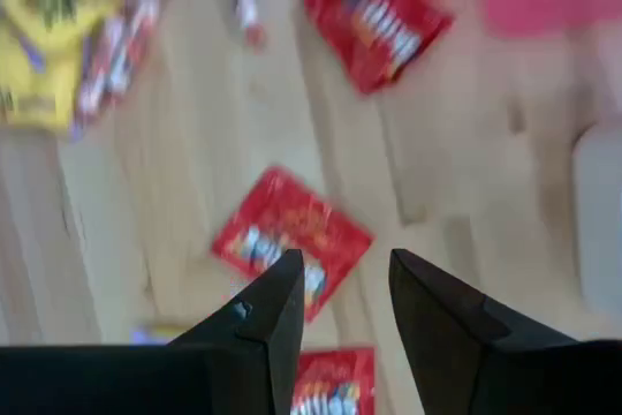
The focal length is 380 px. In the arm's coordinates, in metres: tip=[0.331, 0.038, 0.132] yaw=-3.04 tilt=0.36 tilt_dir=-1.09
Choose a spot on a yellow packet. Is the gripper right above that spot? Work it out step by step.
Yellow packet: at (27, 97)
Going straight down, the gripper lands at: (366, 229)
Gap right in the image ≈ -0.220 m
Gap up in the image ≈ 0.085 m
Image right, in the arm's axes = (cos(yaw), sin(yaw)) = (cos(-3.04), sin(-3.04)) = (-0.995, -0.101)
Image up, in the arm's axes = (-sin(yaw), cos(yaw)) = (0.101, -0.995)
Move = gap right · image right + gap up · image up = -0.220 · (-0.995, -0.101) + 0.085 · (0.101, -0.995) = (0.227, -0.062) m
Target = tip + move = (0.331, 0.038) + (0.227, -0.062) = (0.558, -0.024) m
Distance to move = √(0.227² + (-0.062)²) = 0.235 m
Lined up (within 0.02 m)? 0.235 ≥ 0.02, so no
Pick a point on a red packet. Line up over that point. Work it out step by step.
Red packet: at (285, 219)
Going straight down, the gripper lands at: (366, 229)
Gap right in the image ≈ -0.053 m
Gap up in the image ≈ 0.005 m
Image right, in the arm's axes = (cos(yaw), sin(yaw)) = (cos(-3.04), sin(-3.04)) = (-0.995, -0.101)
Image up, in the arm's axes = (-sin(yaw), cos(yaw)) = (0.101, -0.995)
Move = gap right · image right + gap up · image up = -0.053 · (-0.995, -0.101) + 0.005 · (0.101, -0.995) = (0.053, 0.000) m
Target = tip + move = (0.331, 0.038) + (0.053, 0.000) = (0.384, 0.038) m
Distance to move = √(0.053² + 0.000²) = 0.053 m
Already lined up (within 0.02 m)? 0.053 ≥ 0.02, so no
